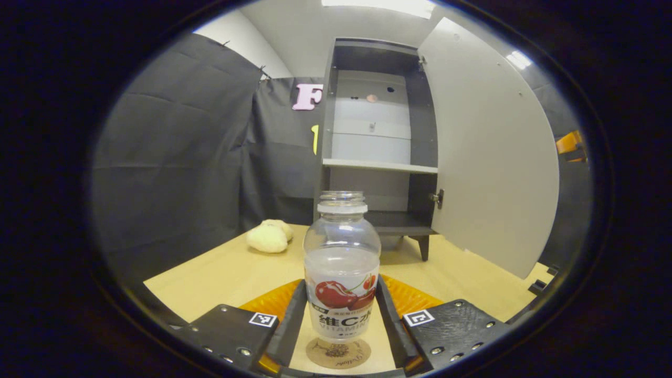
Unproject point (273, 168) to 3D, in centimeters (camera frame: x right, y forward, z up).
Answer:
(-45.5, 117.8, 19.0)

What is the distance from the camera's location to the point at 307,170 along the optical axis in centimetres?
119.3

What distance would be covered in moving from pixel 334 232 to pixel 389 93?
913mm

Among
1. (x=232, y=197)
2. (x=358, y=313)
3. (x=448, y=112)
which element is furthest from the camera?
(x=232, y=197)

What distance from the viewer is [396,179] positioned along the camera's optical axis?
2.407ft

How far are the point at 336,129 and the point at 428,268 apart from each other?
759mm

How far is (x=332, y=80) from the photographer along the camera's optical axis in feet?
1.687

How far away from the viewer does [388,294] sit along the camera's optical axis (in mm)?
98

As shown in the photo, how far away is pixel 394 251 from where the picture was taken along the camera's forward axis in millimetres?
581

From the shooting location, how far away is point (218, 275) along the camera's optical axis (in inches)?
13.45

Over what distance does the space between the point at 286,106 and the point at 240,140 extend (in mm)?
519

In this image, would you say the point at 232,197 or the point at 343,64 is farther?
the point at 232,197

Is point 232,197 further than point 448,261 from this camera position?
Yes

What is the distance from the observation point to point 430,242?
64.8 centimetres

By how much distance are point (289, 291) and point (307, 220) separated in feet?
3.571

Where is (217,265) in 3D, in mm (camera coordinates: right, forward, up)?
(-378, 391, -271)

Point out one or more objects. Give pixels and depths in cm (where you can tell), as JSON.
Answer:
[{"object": "cabinet door", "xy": [488, 157]}, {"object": "table", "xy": [220, 272], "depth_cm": 35.8}, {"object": "round coaster", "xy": [338, 353]}, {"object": "bottle", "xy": [342, 272], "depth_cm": 9.8}]

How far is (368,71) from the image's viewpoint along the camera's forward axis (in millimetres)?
708
